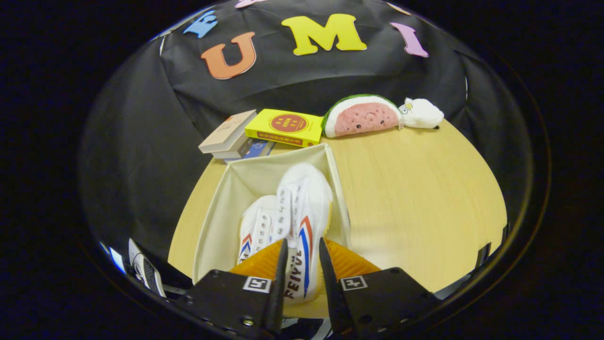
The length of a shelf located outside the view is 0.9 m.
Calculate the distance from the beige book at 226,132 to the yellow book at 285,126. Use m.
0.222 m.
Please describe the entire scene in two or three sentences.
A gripper with two jaws is positioned at a pale bin holding white shoes on a light wooden table. Behind the bin are books or boxes, a watermelon-slice plush and a small white object. Colourful letters are attached to the black backdrop.
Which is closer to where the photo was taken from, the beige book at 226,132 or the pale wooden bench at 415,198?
The pale wooden bench.
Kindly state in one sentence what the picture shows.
The picture shows a fisheye view of a two-jawed gripper by white shoes in a pale bin, with several other items on a wooden table before a black backdrop.
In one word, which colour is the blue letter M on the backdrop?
Yellow
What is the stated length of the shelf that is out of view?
0.9 m
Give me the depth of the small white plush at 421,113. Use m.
0.401 m.
